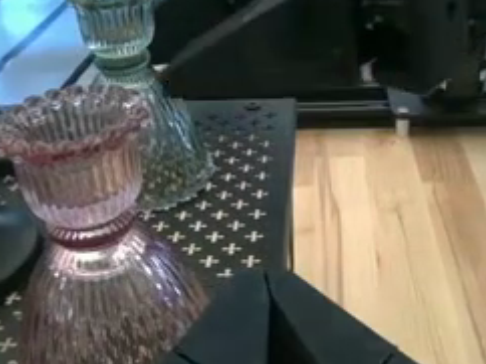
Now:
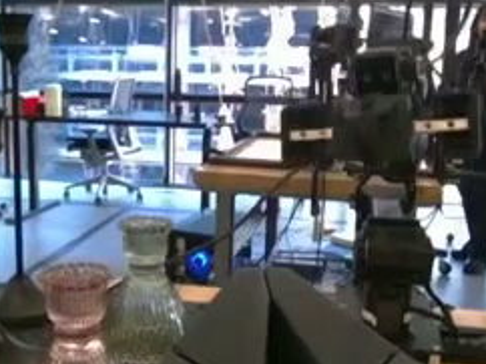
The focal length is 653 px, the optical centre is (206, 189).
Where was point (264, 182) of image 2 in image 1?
out of view
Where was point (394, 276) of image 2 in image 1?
[468, 25]
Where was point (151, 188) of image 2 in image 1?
out of view
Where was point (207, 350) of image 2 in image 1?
on the gripper
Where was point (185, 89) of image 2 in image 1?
out of view
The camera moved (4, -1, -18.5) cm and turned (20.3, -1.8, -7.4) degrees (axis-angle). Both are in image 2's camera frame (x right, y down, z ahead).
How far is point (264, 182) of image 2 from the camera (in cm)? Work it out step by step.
Same point in image 1: out of view, so can't triangulate
Estimated depth: about 207.5 cm
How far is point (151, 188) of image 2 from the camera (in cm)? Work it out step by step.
Same point in image 1: out of view, so can't triangulate
Estimated depth: about 514.1 cm
